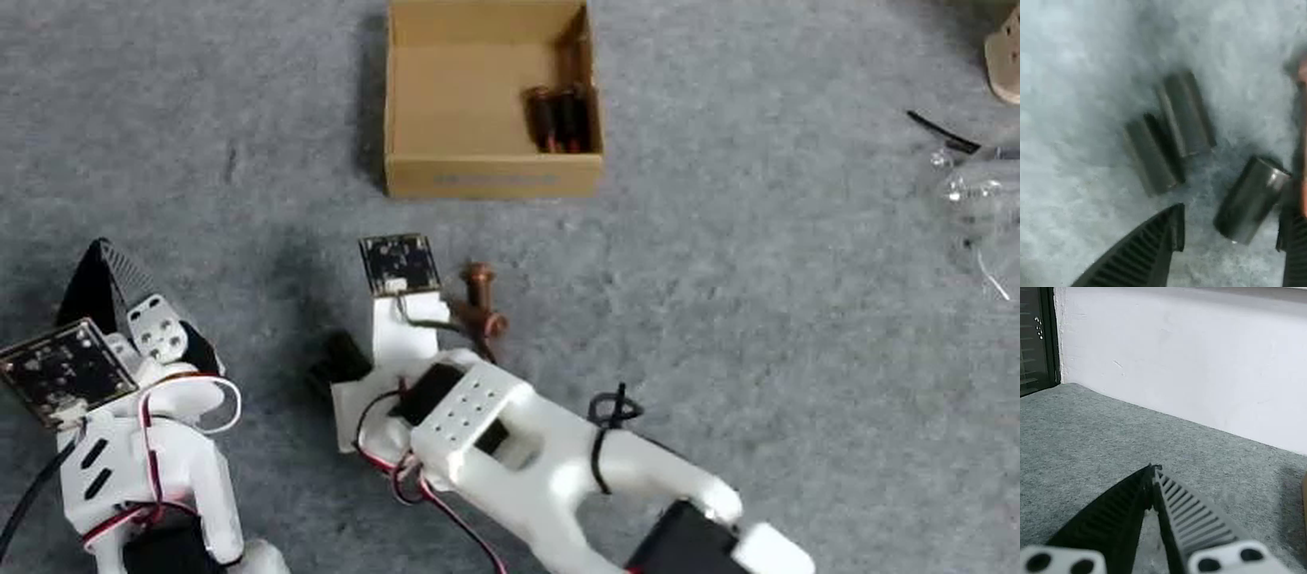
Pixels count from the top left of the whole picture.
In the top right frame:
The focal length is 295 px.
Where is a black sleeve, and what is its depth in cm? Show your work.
Location: (1252, 199)
Edge pixels: (1232, 186), (1270, 211)
Apparent size = √((1270 − 1232)² + (211 − 186)²) = 45 px
Real size ≈ 1.8 cm
Distance from the camera = focal length × real size / apparent size = 295 × 1.8 / 45 = 11.8 cm
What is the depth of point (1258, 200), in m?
0.11
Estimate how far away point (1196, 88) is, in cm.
12.1
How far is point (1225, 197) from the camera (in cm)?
13.0
